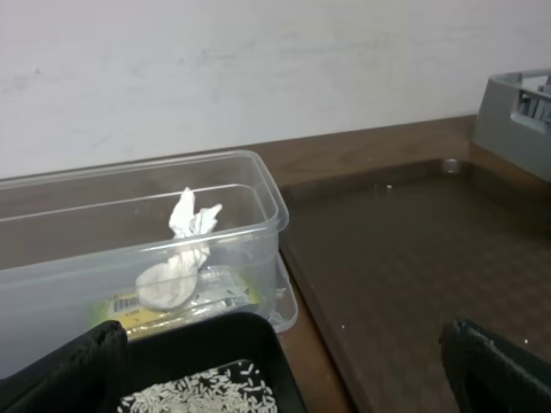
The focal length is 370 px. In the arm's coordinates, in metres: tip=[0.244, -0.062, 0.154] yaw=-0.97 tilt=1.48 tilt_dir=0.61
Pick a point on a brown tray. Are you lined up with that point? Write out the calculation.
Brown tray: pixel (421, 244)
Spot straight below the gripper: below the image
Offset right in the image ≈ 0.135 m
Offset up in the image ≈ 0.238 m
Image right, in the arm's axes = (cos(yaw), sin(yaw)) = (cos(-0.97), sin(-0.97)) = (0.565, -0.825)
Image up, in the arm's axes = (-sin(yaw), cos(yaw)) = (0.825, 0.565)
Move = offset right × image right + offset up × image up = 0.135 × (0.565, -0.825) + 0.238 × (0.825, 0.565) = (0.273, 0.023) m
Target = tip + move = (0.244, -0.062) + (0.273, 0.023) = (0.517, -0.039) m
Distance to move = √(0.273² + 0.023²) = 0.274 m
Lined up (within 0.02 m)? 0.274 ≥ 0.02, so no
